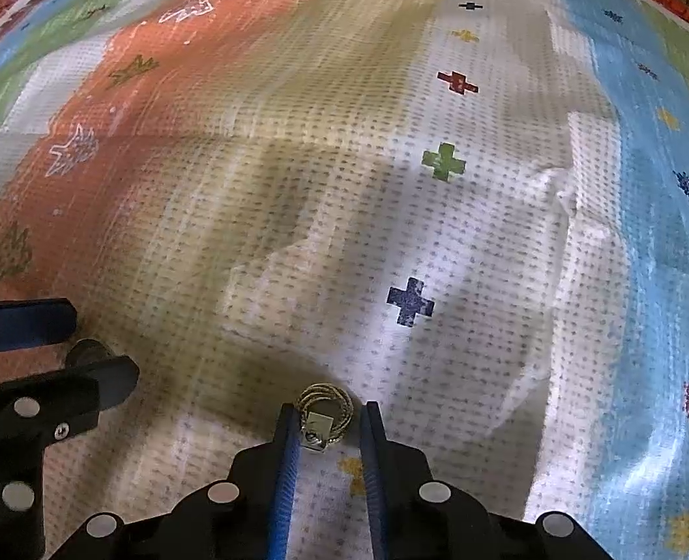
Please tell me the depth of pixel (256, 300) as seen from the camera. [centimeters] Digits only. 13.2
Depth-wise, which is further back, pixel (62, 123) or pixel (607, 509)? pixel (62, 123)
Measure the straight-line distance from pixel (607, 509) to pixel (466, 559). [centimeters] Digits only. 9.0
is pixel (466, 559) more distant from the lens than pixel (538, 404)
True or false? False.
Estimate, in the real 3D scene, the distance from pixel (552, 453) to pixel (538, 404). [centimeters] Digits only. 1.7
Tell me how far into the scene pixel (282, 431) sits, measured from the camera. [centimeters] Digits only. 9.9
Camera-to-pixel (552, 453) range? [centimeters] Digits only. 10.9
